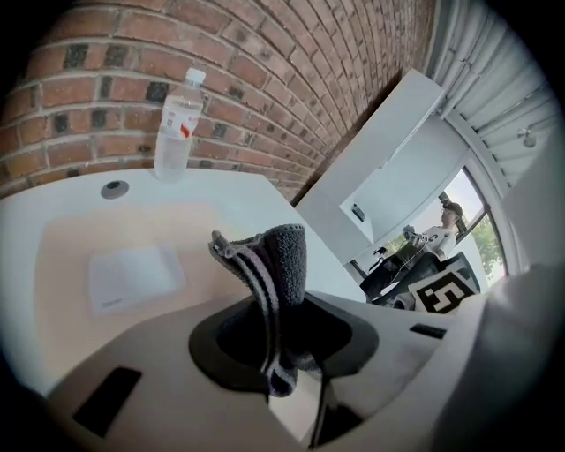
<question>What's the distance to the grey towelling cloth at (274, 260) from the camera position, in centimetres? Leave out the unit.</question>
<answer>8.4</answer>
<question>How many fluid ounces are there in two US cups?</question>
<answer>There are 16 US fluid ounces in two US cups.</answer>
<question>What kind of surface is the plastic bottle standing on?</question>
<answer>It is standing on a white tabletop next to a brick wall.</answer>
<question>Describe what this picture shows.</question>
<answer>A gripper holds a dark grey striped cloth over a white table with a clear bottle on it, beside a brick wall, while a person is visible in the background near a window.</answer>
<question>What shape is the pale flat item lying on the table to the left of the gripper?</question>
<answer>Roughly rectangular</answer>
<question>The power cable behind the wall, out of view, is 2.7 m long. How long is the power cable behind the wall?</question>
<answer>2.7 m</answer>
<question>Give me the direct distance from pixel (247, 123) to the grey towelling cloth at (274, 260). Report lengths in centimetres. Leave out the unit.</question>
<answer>42.9</answer>
